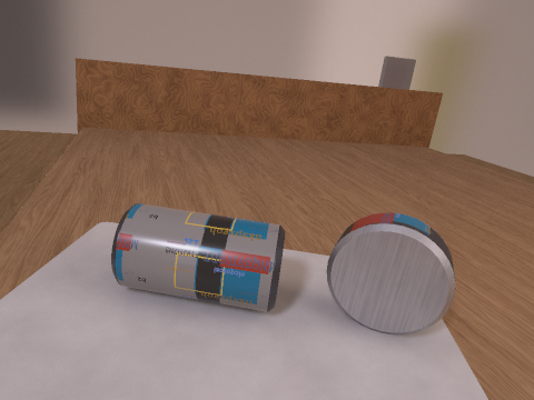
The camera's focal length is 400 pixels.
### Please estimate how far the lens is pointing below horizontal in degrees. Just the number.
19

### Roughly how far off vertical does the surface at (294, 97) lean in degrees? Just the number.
0

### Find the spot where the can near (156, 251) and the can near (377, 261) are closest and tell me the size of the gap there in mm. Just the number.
34

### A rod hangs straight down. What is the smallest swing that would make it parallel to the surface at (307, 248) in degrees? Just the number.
88

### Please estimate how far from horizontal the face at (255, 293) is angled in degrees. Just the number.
80

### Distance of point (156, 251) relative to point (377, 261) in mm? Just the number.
155

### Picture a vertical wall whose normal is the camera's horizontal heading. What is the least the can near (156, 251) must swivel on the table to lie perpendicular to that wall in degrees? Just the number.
88

